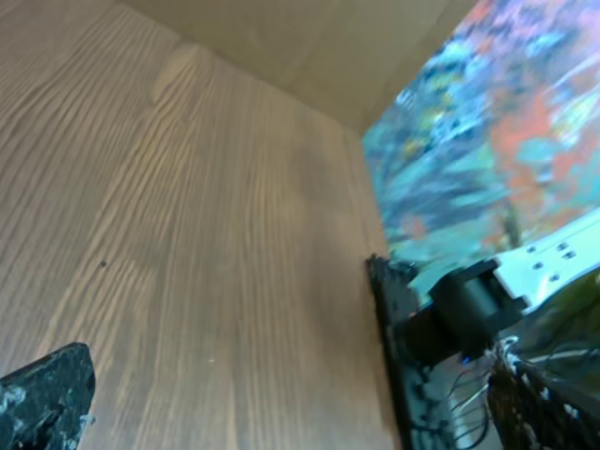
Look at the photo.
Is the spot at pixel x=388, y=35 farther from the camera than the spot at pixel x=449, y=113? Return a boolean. false
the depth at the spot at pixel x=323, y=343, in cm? 47.2
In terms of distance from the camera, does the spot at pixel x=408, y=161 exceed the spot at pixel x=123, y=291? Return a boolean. true
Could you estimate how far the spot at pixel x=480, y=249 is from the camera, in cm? 122.5
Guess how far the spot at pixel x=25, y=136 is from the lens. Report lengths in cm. 42.7
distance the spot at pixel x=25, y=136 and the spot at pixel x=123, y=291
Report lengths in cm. 20.7
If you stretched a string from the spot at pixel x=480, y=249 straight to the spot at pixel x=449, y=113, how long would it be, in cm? 49.1
